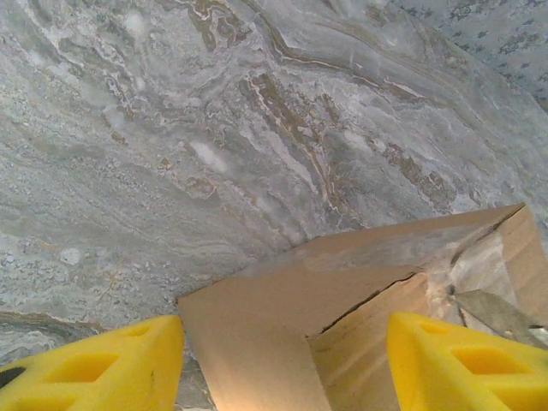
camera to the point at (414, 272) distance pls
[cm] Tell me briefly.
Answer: Depth: 11.3 cm.
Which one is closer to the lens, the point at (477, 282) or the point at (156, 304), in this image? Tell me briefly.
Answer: The point at (477, 282).
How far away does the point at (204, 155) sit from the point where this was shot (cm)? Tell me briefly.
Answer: The point at (204, 155) sits about 25.6 cm away.
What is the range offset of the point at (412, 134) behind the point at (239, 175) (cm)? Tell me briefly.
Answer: Around 11.5 cm, I think.
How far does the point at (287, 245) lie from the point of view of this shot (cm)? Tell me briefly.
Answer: It's roughly 27.9 cm from the lens.
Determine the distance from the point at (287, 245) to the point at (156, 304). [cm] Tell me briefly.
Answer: Around 11.0 cm, point to point.
